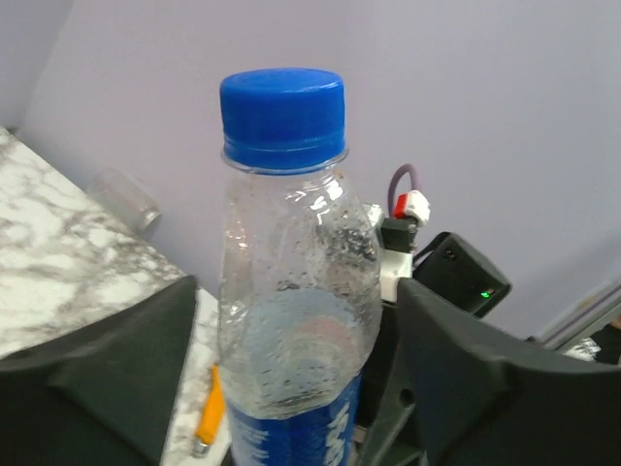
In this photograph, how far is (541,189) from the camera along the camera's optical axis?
2.027ft

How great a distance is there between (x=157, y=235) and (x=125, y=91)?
278 mm

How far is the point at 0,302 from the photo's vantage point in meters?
0.472

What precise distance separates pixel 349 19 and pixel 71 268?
1.891 ft

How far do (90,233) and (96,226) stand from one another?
0.024 meters

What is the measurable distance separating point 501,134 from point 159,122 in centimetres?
59.6

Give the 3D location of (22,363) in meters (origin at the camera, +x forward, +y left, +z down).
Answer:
(0.068, 0.053, 0.023)

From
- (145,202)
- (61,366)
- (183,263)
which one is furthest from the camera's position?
(183,263)

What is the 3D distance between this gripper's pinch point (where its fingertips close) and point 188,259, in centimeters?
68.3

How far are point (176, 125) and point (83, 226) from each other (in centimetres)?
24.2

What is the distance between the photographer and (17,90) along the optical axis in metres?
0.694

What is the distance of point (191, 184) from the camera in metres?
0.731

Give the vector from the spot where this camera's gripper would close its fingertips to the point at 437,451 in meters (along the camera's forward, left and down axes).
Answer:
(-0.046, -0.040, 0.040)

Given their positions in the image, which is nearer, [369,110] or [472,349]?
[472,349]

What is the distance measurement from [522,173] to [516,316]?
0.269 m

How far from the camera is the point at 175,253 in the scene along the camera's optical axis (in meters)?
0.783

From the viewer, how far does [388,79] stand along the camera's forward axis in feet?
1.986

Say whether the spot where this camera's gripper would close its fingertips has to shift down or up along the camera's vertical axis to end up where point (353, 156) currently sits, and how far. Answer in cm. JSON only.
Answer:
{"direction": "up", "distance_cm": 15.8}

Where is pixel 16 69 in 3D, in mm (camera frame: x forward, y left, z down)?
(661, 523, -295)

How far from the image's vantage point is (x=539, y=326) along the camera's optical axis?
69.9 centimetres

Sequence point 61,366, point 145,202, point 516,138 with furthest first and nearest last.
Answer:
point 145,202 > point 516,138 > point 61,366

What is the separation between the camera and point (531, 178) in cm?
61.4

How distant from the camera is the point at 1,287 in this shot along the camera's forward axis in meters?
0.487

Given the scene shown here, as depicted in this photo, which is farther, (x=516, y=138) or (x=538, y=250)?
(x=538, y=250)

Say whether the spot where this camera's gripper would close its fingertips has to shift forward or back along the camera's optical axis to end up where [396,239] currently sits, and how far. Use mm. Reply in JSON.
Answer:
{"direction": "forward", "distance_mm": 65}

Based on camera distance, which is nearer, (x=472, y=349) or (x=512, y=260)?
(x=472, y=349)

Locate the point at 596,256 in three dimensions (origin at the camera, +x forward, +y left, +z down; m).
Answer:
(0.639, -0.480, 0.032)
